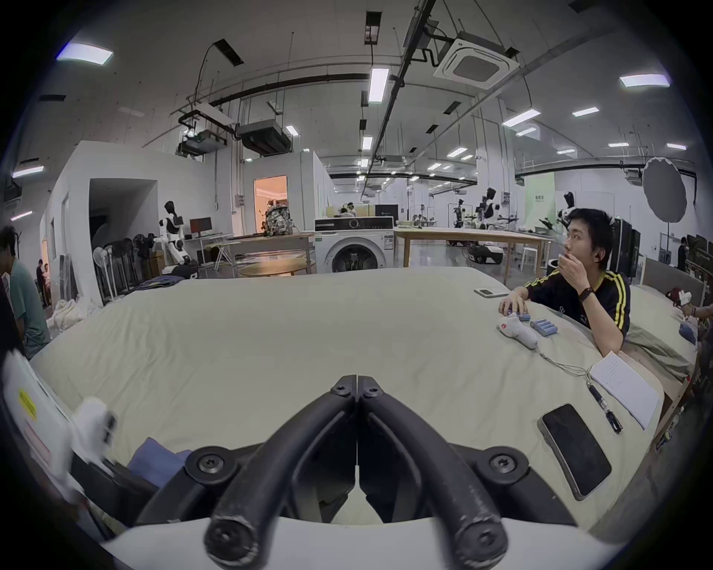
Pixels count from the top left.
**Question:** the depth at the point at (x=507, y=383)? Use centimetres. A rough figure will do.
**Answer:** 29 centimetres.

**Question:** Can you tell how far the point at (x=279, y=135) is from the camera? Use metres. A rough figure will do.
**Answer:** 4.48 metres.

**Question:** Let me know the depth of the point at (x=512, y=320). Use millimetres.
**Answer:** 435 millimetres.

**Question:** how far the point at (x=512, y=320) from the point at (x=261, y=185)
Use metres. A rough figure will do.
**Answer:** 7.22 metres.

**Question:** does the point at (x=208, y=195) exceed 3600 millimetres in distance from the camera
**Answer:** Yes.

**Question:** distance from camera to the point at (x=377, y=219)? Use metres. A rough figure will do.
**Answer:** 1.49 metres.

